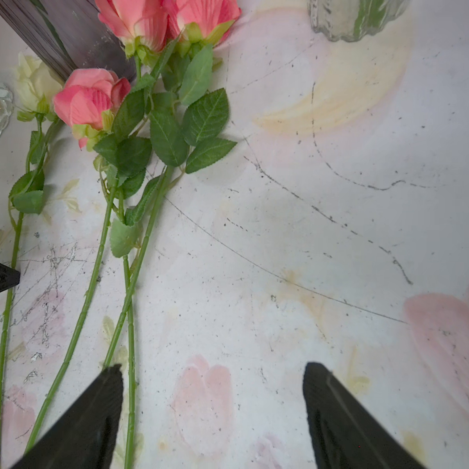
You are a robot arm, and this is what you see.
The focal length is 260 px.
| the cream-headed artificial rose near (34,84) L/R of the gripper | left |
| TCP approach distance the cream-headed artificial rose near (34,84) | 259 mm |
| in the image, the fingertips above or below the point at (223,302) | below |
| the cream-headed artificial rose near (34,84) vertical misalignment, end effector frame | up 92 mm |
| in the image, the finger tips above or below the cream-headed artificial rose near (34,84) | below |
